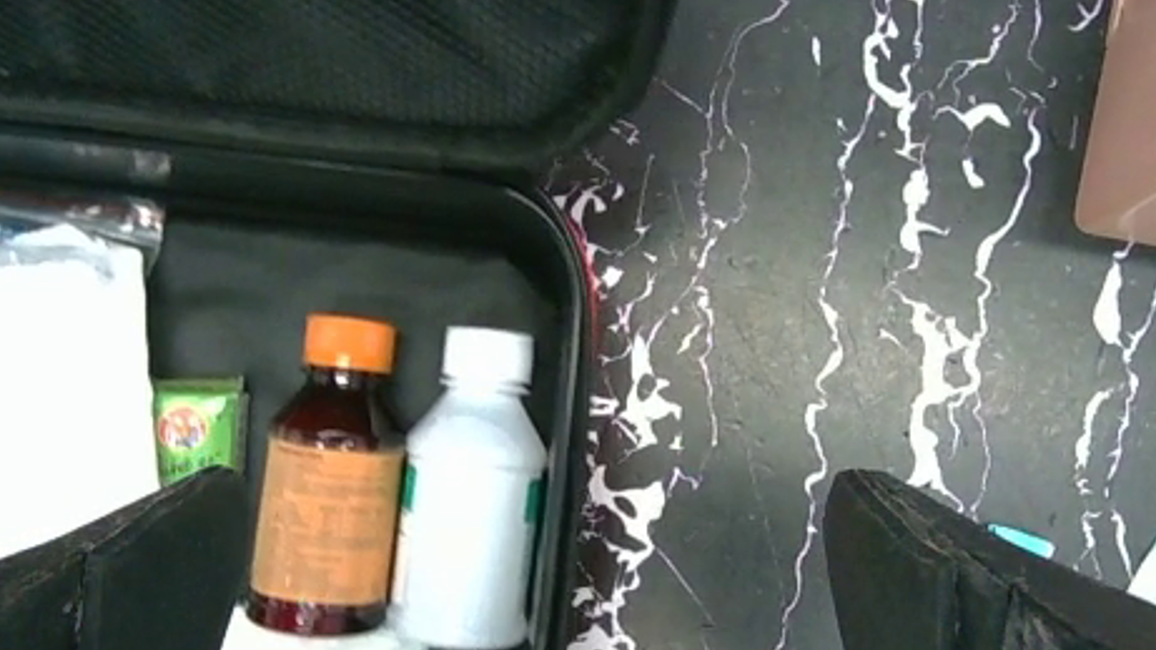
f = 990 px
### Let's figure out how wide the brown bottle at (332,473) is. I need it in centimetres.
Approximately 4.1 centimetres

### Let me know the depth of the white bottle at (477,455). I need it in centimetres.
Approximately 31.5 centimetres

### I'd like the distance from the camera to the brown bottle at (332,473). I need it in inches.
Approximately 12.0 inches

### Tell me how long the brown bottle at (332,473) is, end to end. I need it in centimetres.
Approximately 10.0 centimetres

